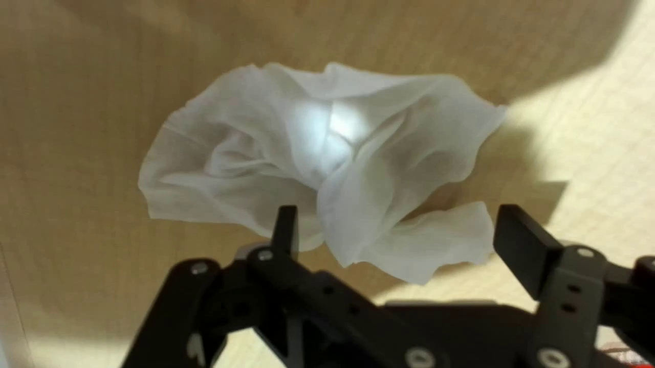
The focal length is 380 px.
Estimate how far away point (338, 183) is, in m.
0.15
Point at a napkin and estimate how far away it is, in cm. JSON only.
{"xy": [353, 168], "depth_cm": 14.7}
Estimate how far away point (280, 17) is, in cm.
12.4
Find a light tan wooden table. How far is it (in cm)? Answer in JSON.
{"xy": [77, 265], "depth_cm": 20.1}
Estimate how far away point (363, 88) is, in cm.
13.4
